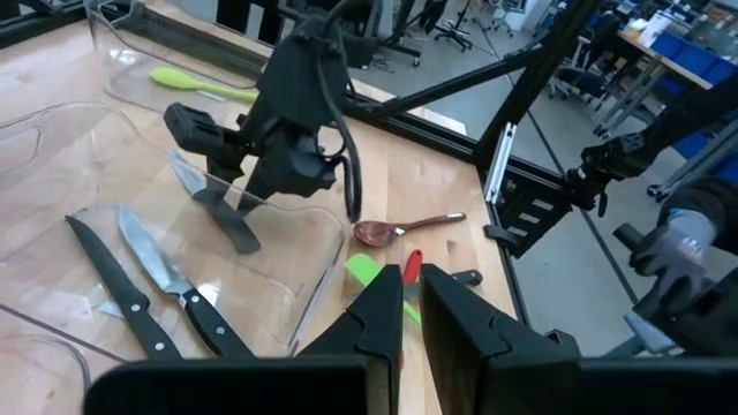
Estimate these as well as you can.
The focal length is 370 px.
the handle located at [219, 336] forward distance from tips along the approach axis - 14.2 centimetres
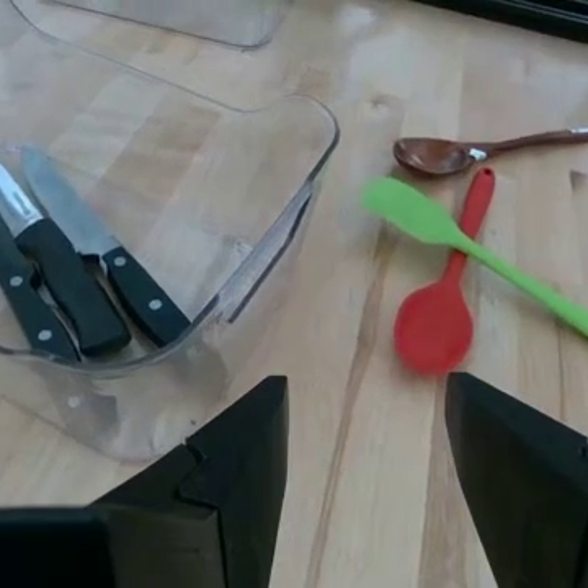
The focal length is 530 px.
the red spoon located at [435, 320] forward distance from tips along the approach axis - 16.5 centimetres
